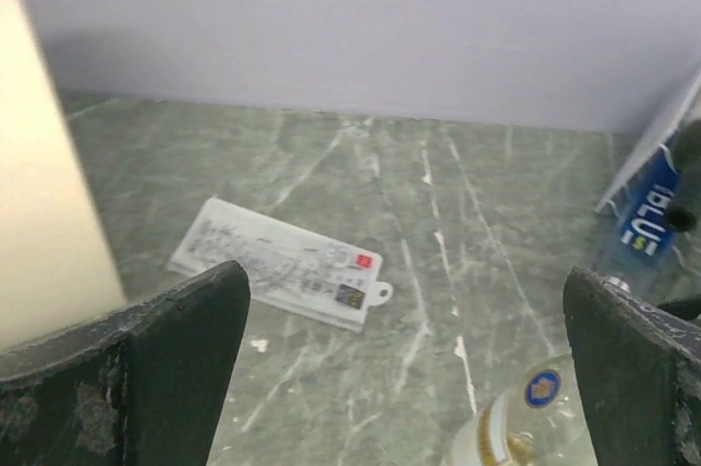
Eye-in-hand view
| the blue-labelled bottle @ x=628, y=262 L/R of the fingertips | Right. |
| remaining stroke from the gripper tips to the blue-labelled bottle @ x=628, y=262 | 0.21 m. |
